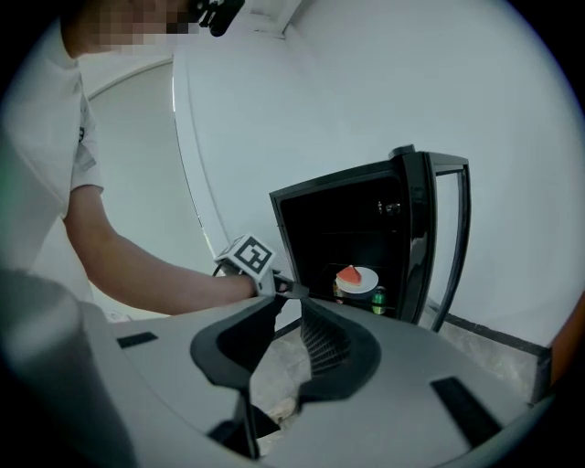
> From where the camera sits, does the point at (297, 188) lie nearer than the point at (254, 260)?
No
> Please report the distance between the lens and the point at (254, 270). No need to be exact. Spell it out.
Nine inches
> Distance from camera: which is greater, the point at (247, 274) or the point at (266, 249)?
The point at (266, 249)
